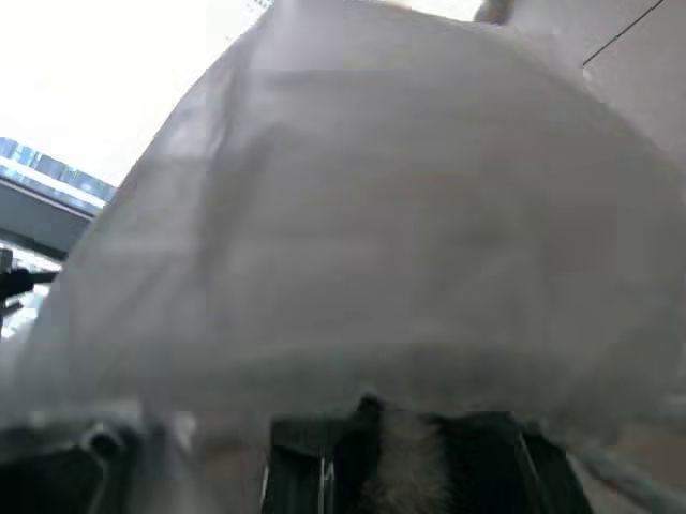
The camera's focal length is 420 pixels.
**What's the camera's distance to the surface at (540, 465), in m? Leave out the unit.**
0.059

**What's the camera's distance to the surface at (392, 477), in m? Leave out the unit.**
0.067

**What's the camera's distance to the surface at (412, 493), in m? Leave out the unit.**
0.067

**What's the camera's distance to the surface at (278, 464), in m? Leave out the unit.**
0.068

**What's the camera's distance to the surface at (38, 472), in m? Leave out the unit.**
0.056

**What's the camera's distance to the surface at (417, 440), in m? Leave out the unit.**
0.072

